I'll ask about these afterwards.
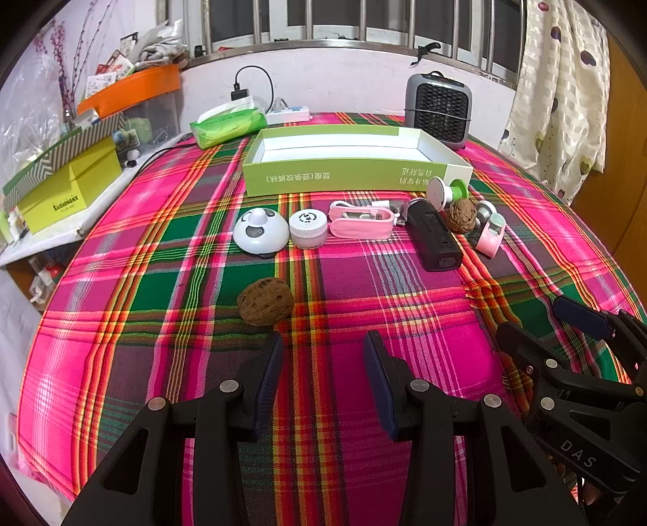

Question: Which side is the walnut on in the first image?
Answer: right

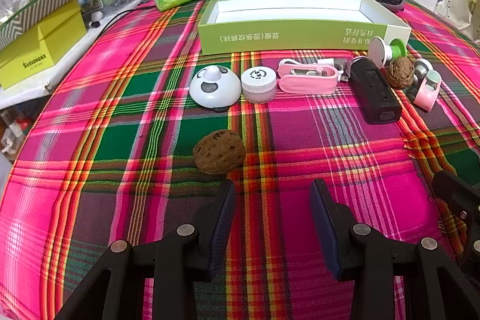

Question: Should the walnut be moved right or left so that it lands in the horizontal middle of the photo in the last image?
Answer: left

